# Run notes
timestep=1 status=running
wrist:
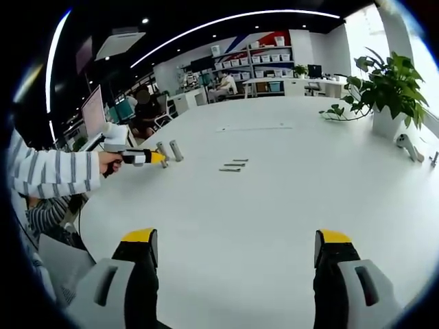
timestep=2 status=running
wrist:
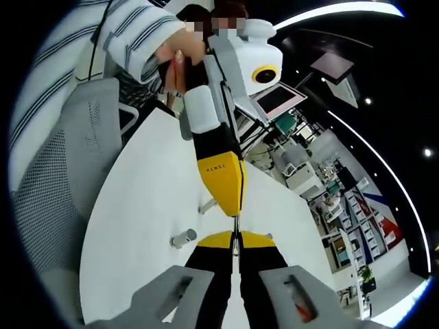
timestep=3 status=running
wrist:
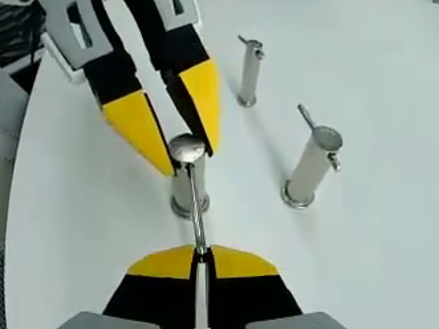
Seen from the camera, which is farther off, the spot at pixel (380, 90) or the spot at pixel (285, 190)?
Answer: The spot at pixel (380, 90)
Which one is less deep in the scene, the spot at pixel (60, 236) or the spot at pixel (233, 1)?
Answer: The spot at pixel (60, 236)
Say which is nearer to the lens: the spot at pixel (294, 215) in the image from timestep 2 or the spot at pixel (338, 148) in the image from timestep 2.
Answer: The spot at pixel (294, 215) in the image from timestep 2
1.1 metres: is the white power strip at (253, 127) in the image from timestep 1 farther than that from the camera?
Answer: No
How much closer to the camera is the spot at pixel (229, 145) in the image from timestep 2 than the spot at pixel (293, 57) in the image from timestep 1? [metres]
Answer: 3.206 metres
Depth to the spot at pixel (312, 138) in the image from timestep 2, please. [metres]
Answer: 5.412 metres
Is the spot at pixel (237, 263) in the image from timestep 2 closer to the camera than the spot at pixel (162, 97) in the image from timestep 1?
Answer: Yes
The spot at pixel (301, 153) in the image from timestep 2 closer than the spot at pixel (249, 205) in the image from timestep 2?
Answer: No
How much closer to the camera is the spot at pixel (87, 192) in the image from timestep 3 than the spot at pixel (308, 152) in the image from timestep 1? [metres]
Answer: 0.139 metres
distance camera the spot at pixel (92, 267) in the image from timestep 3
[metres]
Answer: 0.163 metres
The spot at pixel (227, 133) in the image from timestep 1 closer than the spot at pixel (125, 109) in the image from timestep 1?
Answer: Yes
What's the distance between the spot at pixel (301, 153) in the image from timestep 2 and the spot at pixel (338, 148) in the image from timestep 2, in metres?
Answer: 3.606 metres
